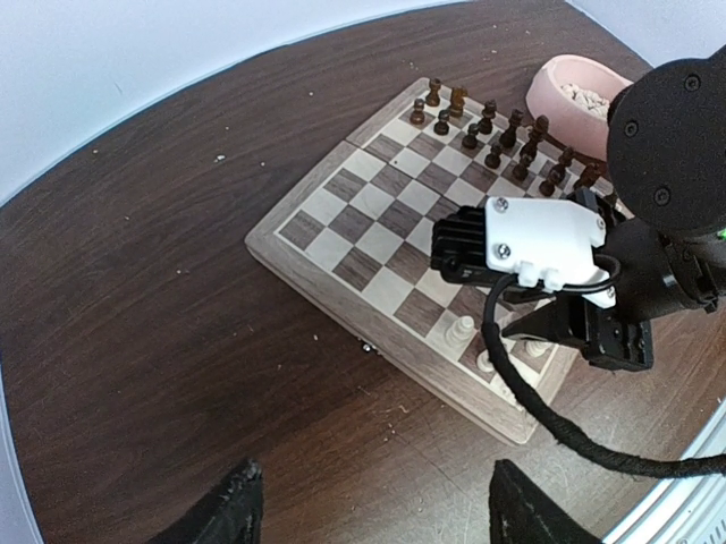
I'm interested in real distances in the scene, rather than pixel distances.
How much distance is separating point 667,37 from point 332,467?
2.804 feet

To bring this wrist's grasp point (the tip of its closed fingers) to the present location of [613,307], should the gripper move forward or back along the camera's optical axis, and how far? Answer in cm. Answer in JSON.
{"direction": "forward", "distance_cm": 8.2}

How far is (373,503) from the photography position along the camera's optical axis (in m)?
0.261

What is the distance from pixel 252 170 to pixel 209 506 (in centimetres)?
37.1

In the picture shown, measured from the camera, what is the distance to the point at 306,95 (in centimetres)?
43.1

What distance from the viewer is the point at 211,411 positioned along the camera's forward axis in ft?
0.944

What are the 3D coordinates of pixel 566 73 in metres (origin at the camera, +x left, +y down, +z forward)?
(-0.262, -0.285, 0.418)

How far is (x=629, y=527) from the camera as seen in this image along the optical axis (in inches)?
9.42

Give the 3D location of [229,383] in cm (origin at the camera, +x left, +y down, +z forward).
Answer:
(12.0, 8.4, 29.7)

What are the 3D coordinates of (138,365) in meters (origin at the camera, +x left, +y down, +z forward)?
(0.215, 0.075, 0.302)

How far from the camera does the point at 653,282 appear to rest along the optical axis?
0.150m

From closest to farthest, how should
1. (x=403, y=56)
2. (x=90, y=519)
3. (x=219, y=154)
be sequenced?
(x=90, y=519) → (x=219, y=154) → (x=403, y=56)

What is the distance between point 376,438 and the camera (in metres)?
0.282

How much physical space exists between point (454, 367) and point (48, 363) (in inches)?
16.00

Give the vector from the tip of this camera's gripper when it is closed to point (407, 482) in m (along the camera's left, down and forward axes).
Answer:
(-0.026, 0.101, 0.175)

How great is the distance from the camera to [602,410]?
28.4 cm

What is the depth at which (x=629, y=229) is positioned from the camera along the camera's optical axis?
166mm

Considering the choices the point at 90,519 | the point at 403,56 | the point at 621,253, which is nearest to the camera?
the point at 621,253

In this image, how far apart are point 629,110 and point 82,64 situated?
583 mm

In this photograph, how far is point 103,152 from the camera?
410 millimetres

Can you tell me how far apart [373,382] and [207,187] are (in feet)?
0.877

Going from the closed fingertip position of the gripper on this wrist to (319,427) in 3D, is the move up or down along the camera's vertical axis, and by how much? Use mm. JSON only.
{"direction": "down", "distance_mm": 61}

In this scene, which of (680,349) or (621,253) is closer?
(621,253)

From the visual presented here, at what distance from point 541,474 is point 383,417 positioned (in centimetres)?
14.1

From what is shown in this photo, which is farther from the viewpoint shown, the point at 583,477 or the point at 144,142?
the point at 144,142

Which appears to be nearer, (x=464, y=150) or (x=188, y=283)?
(x=188, y=283)

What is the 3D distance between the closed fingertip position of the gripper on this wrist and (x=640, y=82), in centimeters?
15.0
